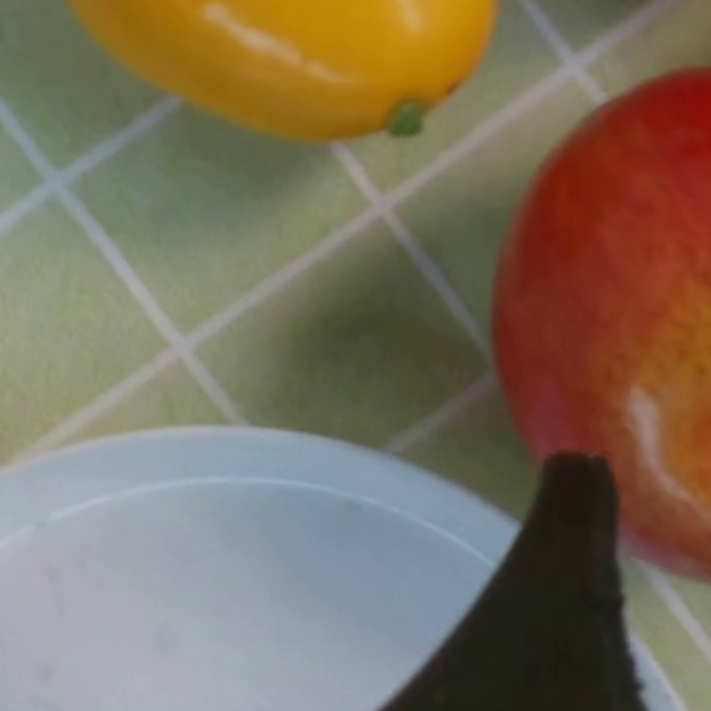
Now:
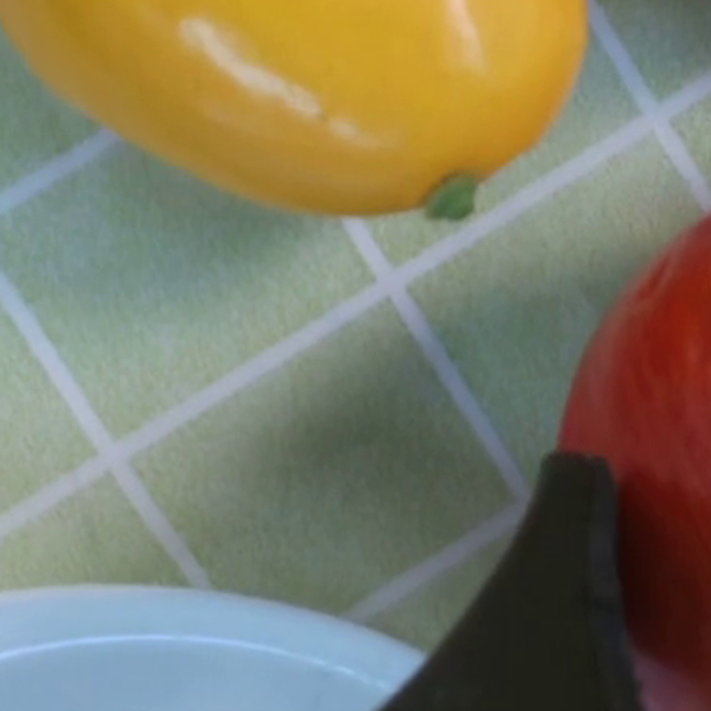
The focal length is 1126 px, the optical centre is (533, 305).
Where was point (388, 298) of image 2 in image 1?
[380, 217]
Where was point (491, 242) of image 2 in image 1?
[454, 170]
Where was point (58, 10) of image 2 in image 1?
[122, 3]
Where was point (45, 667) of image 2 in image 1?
[140, 504]
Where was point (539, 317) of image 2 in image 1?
[495, 224]
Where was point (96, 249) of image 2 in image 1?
[159, 194]
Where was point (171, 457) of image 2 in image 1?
[223, 347]
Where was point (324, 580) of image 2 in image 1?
[344, 435]
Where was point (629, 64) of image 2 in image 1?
[551, 26]
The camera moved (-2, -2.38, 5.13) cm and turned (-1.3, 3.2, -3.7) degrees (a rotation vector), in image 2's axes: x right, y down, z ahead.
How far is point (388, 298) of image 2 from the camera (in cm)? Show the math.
Same point in image 1: (380, 217)
Lens distortion: small
Without the rotation = (380, 217) rotated by (1.3, -3.2, 3.7) degrees = (322, 178)
Shift in y = 178 - 298 = -120 px
Pixels from centre = 178 - 305 = -127 px
Depth = (focal length * move down - pixels from centre * move ahead) / shift = (1126 * (-2.38) - (-127) * 5.13) / (-120) = (-2679.88 - (-651.51)) / (-120) = -2028.37 / (-120) = 16.9 cm
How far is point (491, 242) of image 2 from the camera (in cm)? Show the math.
Same point in image 1: (454, 170)
Lens distortion: small
Without the rotation = (454, 170) rotated by (1.3, -3.2, 3.7) degrees = (400, 136)
Shift in y = 136 - 242 = -106 px
Pixels from centre = 136 - 305 = -169 px
Depth = (focal length * move down - pixels from centre * move ahead) / shift = (1126 * (-2.38) - (-169) * 5.13) / (-106) = (-2679.88 - (-866.97)) / (-106) = -1812.91 / (-106) = 17.1 cm
